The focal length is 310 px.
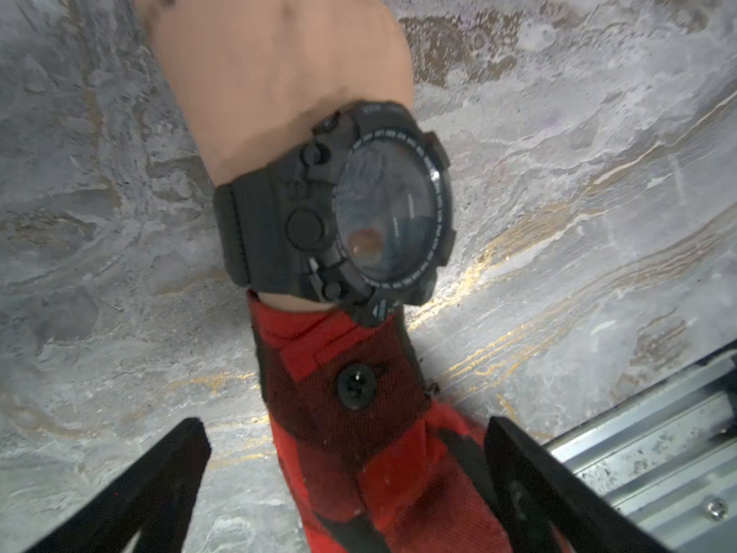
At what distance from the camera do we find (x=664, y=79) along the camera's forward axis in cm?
14.7

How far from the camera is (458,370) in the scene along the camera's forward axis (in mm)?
160

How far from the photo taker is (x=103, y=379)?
0.14 metres

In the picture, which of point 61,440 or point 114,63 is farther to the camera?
point 61,440

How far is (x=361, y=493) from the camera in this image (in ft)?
0.32

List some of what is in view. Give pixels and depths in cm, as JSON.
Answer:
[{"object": "table", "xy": [55, 238], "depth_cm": 12.4}, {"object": "cuff", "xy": [341, 363], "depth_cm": 9.3}]

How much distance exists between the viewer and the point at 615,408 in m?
0.18

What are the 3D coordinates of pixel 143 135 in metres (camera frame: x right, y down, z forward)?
(-0.095, -0.056, 0.121)

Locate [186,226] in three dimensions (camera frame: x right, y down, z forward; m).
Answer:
(-0.081, -0.021, 0.131)

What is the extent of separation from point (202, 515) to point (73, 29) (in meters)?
0.22

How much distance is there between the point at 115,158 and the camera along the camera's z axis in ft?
0.40

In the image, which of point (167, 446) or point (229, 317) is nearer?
point (167, 446)

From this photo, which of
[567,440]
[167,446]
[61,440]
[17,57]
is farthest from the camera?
[567,440]

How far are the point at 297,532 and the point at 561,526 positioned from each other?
149mm

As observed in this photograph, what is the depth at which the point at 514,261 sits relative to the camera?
0.15 meters

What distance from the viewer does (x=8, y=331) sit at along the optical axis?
12.9 centimetres

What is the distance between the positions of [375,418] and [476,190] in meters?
0.10

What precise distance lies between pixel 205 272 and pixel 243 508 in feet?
0.39
